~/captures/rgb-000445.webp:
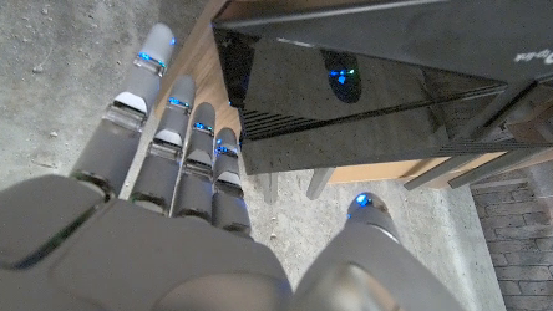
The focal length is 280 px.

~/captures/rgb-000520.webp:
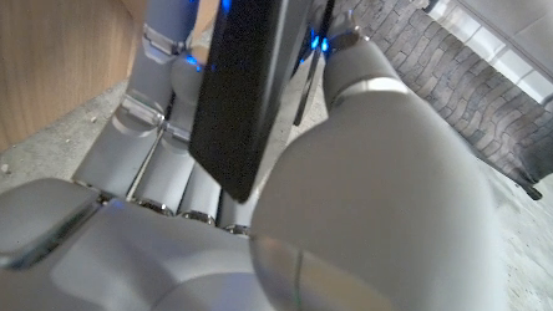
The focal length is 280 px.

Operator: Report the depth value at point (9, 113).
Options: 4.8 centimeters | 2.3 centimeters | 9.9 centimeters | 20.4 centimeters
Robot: 20.4 centimeters
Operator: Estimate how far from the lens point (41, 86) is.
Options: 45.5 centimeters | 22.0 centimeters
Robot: 22.0 centimeters
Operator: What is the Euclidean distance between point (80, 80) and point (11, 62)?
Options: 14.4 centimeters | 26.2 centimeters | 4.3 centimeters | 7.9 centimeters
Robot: 7.9 centimeters
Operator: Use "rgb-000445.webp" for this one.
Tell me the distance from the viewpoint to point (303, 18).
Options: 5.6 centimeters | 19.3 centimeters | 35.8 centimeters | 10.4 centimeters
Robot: 10.4 centimeters
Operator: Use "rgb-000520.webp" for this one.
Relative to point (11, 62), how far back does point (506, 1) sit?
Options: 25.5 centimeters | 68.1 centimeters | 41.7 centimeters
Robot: 41.7 centimeters
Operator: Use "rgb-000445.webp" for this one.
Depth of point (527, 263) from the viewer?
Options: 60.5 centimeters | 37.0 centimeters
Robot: 60.5 centimeters
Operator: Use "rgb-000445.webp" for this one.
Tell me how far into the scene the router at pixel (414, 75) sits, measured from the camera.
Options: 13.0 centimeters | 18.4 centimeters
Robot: 13.0 centimeters
